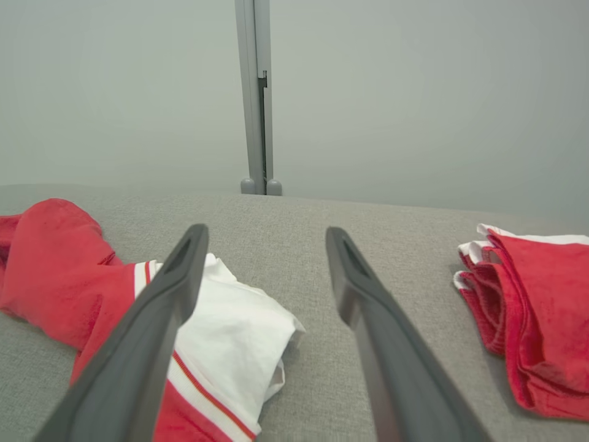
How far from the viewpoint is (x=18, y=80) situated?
70.4 cm

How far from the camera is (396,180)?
71.2 centimetres

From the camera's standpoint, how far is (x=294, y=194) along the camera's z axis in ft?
2.54

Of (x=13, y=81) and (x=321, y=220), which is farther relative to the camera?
(x=13, y=81)

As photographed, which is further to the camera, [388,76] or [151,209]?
[388,76]

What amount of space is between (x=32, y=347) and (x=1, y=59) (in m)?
0.88

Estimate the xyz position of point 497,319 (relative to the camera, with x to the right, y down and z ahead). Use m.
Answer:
(0.163, 0.079, 0.251)

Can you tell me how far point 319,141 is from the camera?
0.69 metres

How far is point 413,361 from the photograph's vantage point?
0.07 meters

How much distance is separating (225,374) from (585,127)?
775 millimetres

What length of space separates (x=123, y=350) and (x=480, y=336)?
0.28 m

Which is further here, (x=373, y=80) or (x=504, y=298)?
(x=373, y=80)

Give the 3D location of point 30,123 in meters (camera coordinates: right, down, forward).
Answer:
(-0.754, -0.281, 0.772)

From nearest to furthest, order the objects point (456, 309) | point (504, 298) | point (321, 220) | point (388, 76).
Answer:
1. point (504, 298)
2. point (456, 309)
3. point (321, 220)
4. point (388, 76)

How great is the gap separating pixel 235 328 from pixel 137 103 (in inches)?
28.07

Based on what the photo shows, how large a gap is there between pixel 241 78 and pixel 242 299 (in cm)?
56.6

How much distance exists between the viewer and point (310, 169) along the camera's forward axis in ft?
2.40

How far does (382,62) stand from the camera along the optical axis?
58.2cm

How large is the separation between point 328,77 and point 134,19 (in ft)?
1.42

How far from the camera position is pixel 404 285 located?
297mm

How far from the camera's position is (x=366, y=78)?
0.60m

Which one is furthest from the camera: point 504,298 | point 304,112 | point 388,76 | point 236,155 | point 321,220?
point 236,155

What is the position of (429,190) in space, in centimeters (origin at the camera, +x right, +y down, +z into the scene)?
(30.9, -7.1, 71.5)
